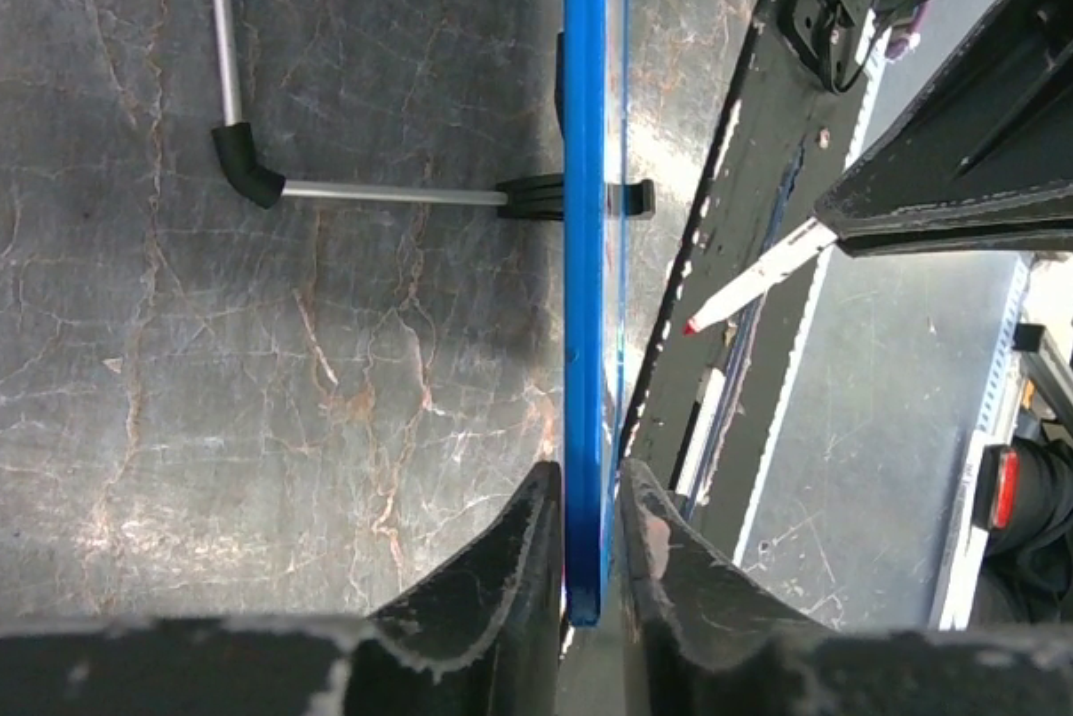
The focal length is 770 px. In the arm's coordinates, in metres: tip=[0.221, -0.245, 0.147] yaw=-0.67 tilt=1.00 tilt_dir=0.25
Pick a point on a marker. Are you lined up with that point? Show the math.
Marker: pixel (798, 247)
Spot straight below the gripper: (297, 395)
Gap right in the picture ≈ 0.107 m
Gap up in the picture ≈ 0.045 m
Picture right, in the arm's axes = (cos(yaw), sin(yaw)) = (cos(-0.67), sin(-0.67)) = (0.784, -0.621)
Picture up, in the arm's axes = (-sin(yaw), cos(yaw)) = (0.621, 0.784)
Move = gap right · picture right + gap up · picture up = 0.107 · (0.784, -0.621) + 0.045 · (0.621, 0.784) = (0.112, -0.031) m
New position = tip + move = (0.221, -0.245) + (0.112, -0.031) = (0.333, -0.276) m
Length of the move = √(0.112² + (-0.031)²) = 0.116 m
Lined up (within 0.02 m)? 0.116 ≥ 0.02, so no
